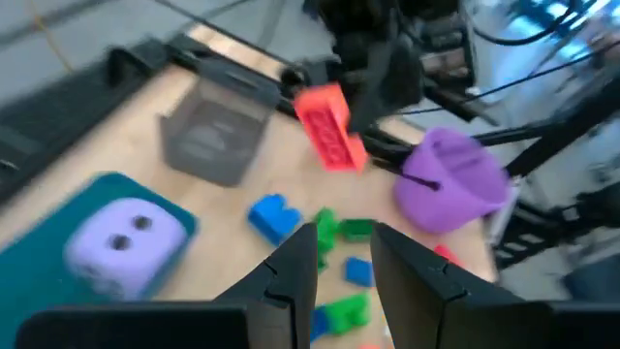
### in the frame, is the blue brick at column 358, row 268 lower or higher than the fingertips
lower

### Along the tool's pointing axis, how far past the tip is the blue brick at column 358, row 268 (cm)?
28.8 centimeters

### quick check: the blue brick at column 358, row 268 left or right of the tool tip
right

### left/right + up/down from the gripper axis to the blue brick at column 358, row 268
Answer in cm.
5.6 centimeters to the right, then 22.3 centimeters down

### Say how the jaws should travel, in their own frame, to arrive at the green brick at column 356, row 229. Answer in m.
0.057 meters to the right, then 0.189 meters down, then 0.341 meters forward

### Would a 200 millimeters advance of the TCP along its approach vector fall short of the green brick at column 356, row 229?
yes

